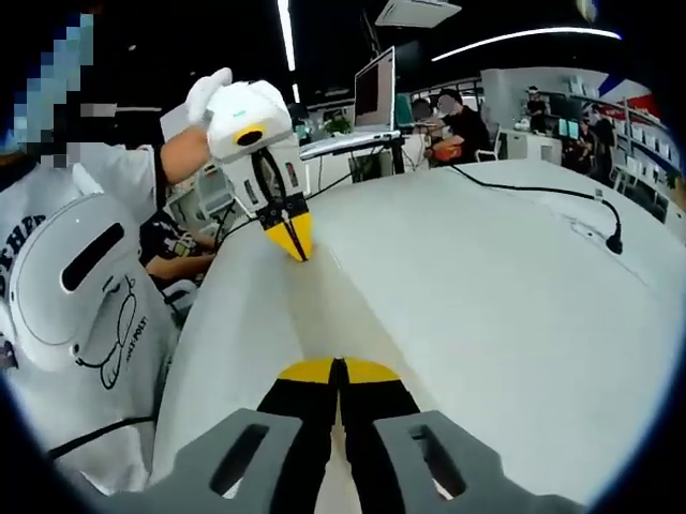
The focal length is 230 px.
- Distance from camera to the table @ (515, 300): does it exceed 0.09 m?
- Yes
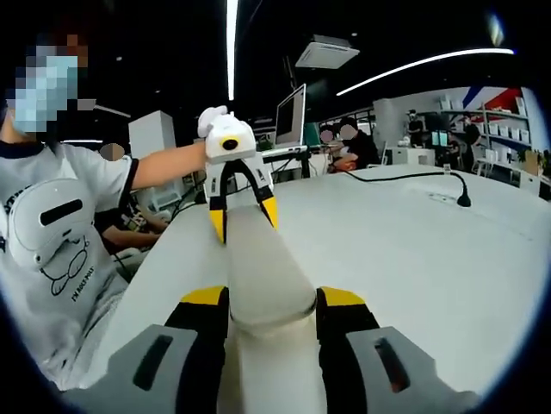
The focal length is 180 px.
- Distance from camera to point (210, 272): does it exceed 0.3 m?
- No
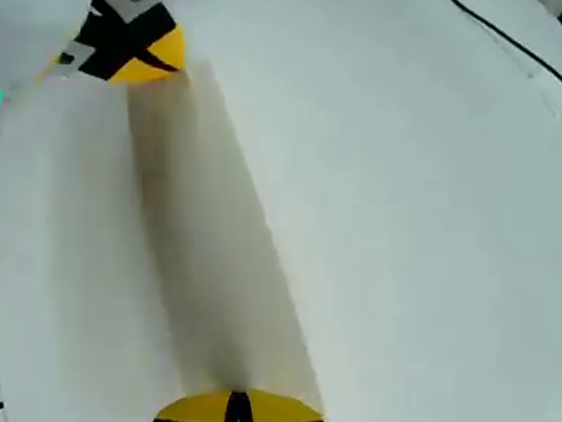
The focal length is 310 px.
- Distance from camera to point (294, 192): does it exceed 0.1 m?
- Yes
